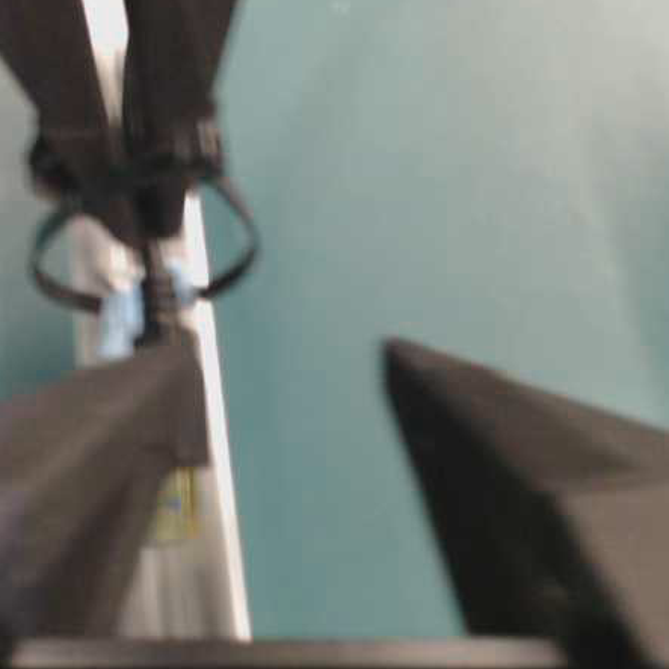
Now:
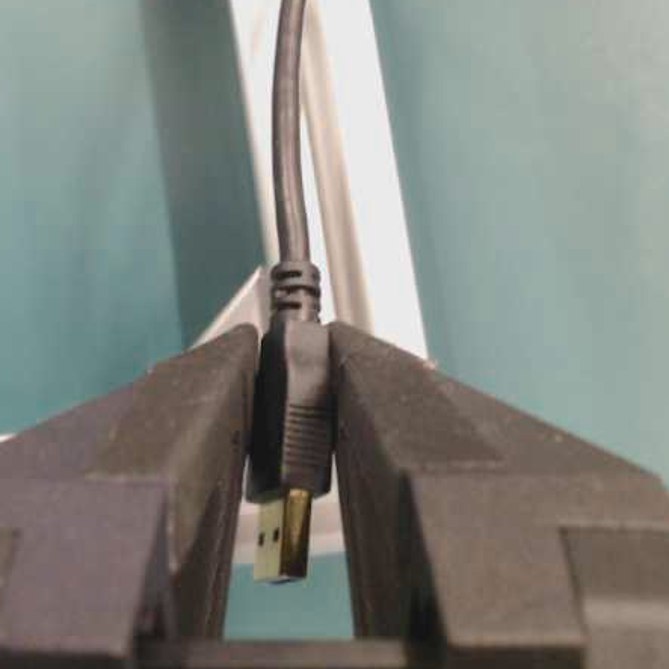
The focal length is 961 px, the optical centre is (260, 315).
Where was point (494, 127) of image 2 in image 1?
[360, 559]
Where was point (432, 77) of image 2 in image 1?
[297, 505]
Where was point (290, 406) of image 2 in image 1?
moved
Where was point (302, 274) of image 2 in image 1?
moved
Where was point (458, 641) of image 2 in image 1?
on the gripper
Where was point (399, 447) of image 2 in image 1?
on the gripper
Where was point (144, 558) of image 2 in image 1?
on the gripper
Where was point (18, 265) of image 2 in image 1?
out of view
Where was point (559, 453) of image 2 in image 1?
on the gripper
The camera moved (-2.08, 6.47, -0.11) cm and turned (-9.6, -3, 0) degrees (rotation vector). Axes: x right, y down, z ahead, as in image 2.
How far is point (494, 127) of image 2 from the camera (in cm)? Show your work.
Same point in image 1: (360, 559)
Lens distortion: small
Corrected for the turn = (360, 559) rotated by (9.6, 3, 0) degrees = (408, 394)
Shift in y = 394 - 127 = 267 px
Pixels from centre = 394 - 315 = 79 px
Depth = (focal length * move down - pixels from centre * move ahead) / shift = (961 * 6.47 - 79 * (-0.11)) / 267 = (6217.67 - (-8.69)) / 267 = 6226.36 / 267 = 23.3 cm
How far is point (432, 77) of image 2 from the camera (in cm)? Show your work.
Same point in image 1: (297, 505)
Lens distortion: small
Corrected for the turn = (297, 505) rotated by (9.6, 3, 0) degrees = (346, 342)
Shift in y = 342 - 77 = 265 px
Pixels from centre = 342 - 315 = 27 px
Depth = (focal length * move down - pixels from centre * move ahead) / shift = (961 * 6.47 - 27 * (-0.11)) / 265 = (6217.67 - (-2.97)) / 265 = 6220.64 / 265 = 23.5 cm
